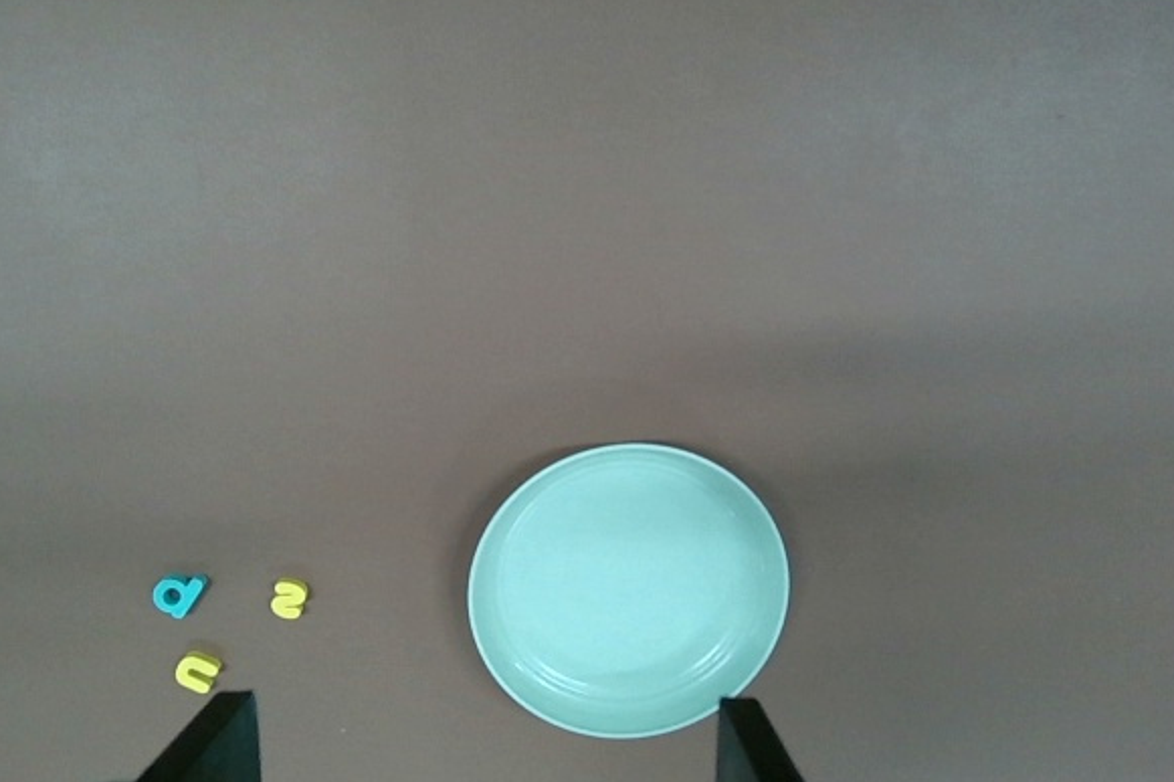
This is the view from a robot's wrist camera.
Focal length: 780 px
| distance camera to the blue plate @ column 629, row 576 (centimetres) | 49.9 |
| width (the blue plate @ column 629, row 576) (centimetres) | 19.6 |
